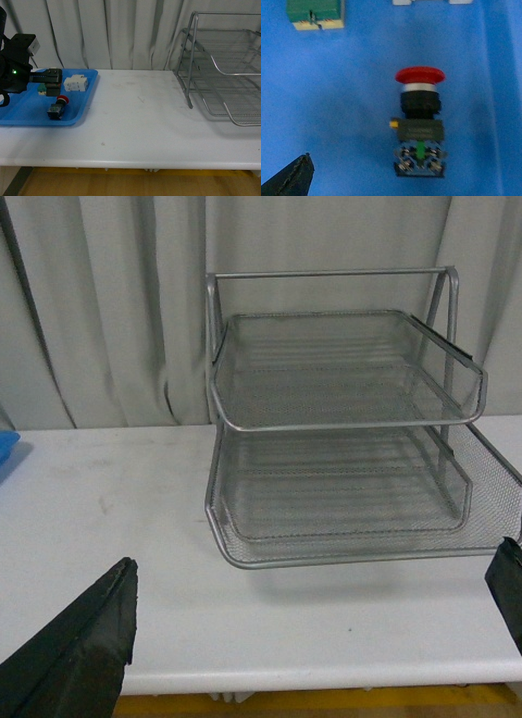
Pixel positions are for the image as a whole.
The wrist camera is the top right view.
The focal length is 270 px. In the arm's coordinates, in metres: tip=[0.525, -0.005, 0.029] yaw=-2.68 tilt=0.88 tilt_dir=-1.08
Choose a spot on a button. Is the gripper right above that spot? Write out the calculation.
Button: pixel (419, 121)
Spot straight below the gripper: (408, 174)
Error right in the image ≈ 0.008 m
Error up in the image ≈ 0.034 m
Image right, in the arm's axes = (cos(yaw), sin(yaw)) = (cos(-2.68), sin(-2.68)) = (-0.895, -0.445)
Image up, in the arm's axes = (-sin(yaw), cos(yaw)) = (0.445, -0.895)
Move = error right × image right + error up × image up = 0.008 × (-0.895, -0.445) + 0.034 × (0.445, -0.895) = (0.008, -0.034) m
New position = tip + move = (0.525, -0.005) + (0.008, -0.034) = (0.533, -0.039) m
Length of the move = √(0.008² + (-0.034)²) = 0.035 m
Lined up (within 0.02 m)? 0.035 ≥ 0.02, so no
